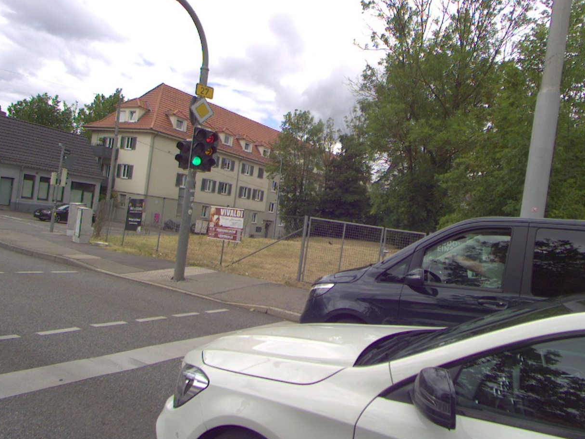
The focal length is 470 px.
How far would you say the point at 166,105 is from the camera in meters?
52.7

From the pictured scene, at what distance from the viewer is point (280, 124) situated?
42.5m

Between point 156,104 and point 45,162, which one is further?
point 156,104

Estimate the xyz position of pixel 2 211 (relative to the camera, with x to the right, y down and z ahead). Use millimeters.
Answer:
(-21610, -529, 36531)

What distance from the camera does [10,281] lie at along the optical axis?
8.54 m

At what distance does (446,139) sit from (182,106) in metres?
40.7

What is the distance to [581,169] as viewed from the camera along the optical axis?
35.1 feet

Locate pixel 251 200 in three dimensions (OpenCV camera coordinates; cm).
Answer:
(-530, -236, 6260)

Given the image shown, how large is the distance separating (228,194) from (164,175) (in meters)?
10.3

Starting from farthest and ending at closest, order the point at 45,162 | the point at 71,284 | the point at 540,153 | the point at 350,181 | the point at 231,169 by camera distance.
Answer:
the point at 231,169 → the point at 350,181 → the point at 45,162 → the point at 71,284 → the point at 540,153

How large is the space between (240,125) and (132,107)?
55.3 ft

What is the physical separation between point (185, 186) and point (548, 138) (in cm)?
4746

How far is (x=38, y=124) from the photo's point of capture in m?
50.1

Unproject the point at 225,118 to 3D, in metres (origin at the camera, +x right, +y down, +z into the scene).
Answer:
(-8.59, -12.66, 62.13)

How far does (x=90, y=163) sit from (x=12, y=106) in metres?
12.3

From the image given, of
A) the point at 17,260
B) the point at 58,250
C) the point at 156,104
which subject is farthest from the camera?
the point at 156,104

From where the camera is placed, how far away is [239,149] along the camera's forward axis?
60.1 metres

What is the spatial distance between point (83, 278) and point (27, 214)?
3238 centimetres

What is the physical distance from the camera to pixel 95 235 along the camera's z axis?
1922cm

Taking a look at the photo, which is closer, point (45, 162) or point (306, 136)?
point (45, 162)

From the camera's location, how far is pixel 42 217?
3429cm

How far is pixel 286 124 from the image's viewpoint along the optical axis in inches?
1679

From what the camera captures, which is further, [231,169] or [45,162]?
[231,169]
